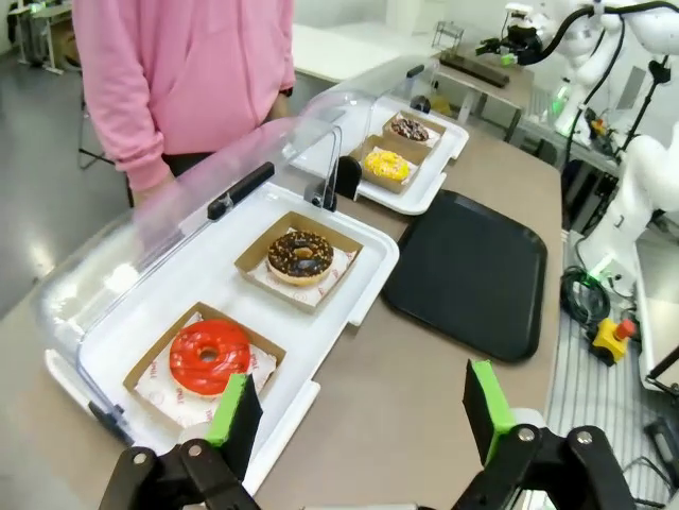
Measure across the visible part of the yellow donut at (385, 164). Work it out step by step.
Real size ≈ 9.2 cm
Edges: (365, 159), (409, 170)
Apparent size = sqrt((409 - 365)^2 + (170 - 159)^2) = 45 px
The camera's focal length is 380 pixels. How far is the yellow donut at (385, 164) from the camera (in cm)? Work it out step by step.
Depth = focal length * real size / apparent size = 380 * 9.2 / 45 = 77.7 cm
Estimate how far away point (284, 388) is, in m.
0.423
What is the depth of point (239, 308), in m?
0.488
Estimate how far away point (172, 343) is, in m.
0.414
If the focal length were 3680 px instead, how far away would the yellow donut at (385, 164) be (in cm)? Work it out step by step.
Depth = focal length * real size / apparent size = 3680 * 9.2 / 45 = 752.4 cm
